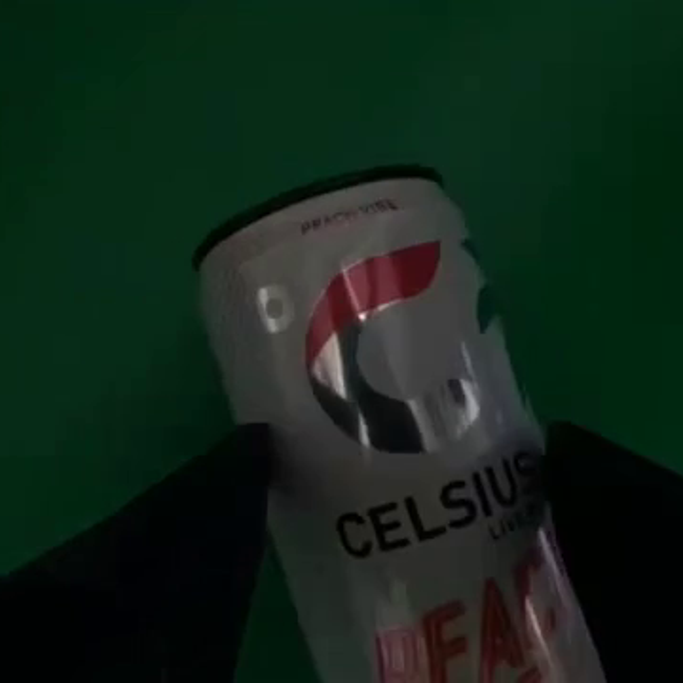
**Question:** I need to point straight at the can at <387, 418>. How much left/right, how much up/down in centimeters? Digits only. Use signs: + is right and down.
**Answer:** (0, -1)

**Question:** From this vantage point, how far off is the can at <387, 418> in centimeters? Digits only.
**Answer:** 10

